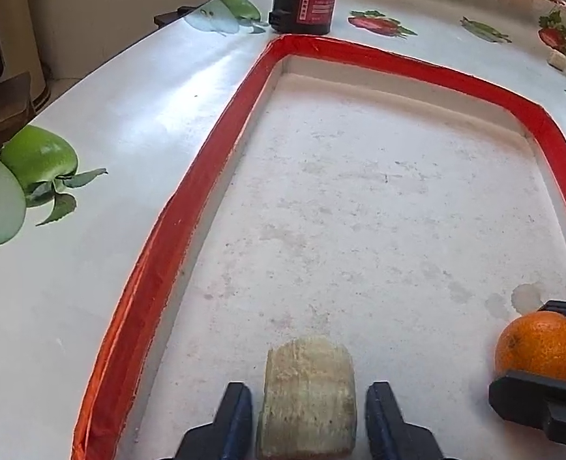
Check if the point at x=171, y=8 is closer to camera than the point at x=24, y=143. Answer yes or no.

no

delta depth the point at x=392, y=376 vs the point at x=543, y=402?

approx. 3.7 cm

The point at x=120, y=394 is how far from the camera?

approx. 10.6 cm

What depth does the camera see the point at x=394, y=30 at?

approx. 39.1 cm

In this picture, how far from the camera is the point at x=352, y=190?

approx. 20.0 cm

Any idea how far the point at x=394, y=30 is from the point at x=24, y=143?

approx. 37.0 cm

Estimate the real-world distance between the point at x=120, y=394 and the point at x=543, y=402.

approx. 13.3 cm

